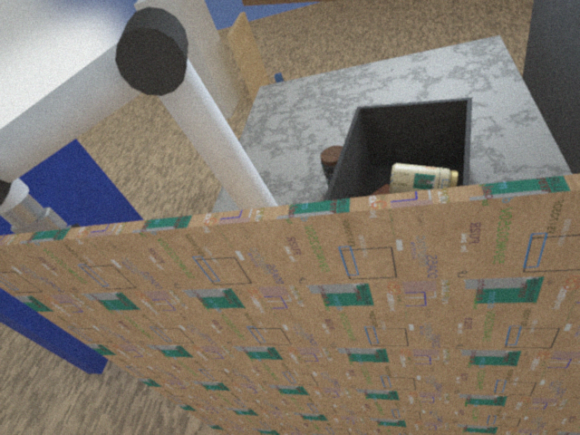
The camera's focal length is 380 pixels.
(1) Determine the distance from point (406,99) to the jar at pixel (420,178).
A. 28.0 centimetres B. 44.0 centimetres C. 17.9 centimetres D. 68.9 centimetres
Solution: D.
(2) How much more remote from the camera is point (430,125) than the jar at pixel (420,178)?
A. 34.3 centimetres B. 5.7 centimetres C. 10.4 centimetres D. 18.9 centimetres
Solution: D.
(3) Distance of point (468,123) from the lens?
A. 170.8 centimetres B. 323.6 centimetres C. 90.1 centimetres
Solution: C.
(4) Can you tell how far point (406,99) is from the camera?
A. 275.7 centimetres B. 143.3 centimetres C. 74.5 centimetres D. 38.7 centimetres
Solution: B.
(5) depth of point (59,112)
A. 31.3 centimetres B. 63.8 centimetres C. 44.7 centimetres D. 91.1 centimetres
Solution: B.
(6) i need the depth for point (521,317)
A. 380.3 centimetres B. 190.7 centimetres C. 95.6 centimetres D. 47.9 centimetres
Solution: D.
